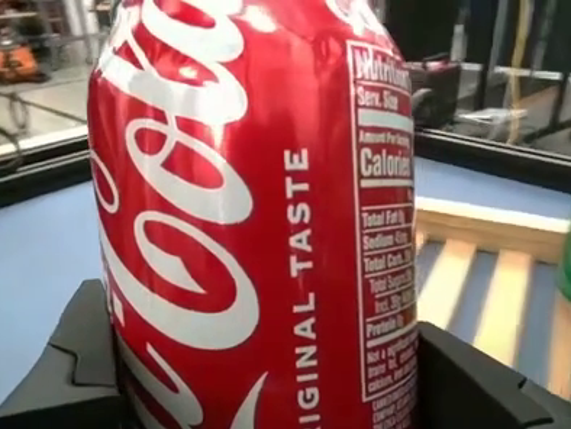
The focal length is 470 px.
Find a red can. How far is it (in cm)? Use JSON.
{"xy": [252, 122], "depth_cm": 6.7}
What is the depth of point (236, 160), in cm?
6.7
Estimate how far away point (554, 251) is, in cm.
22.9
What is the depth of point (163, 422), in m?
0.077
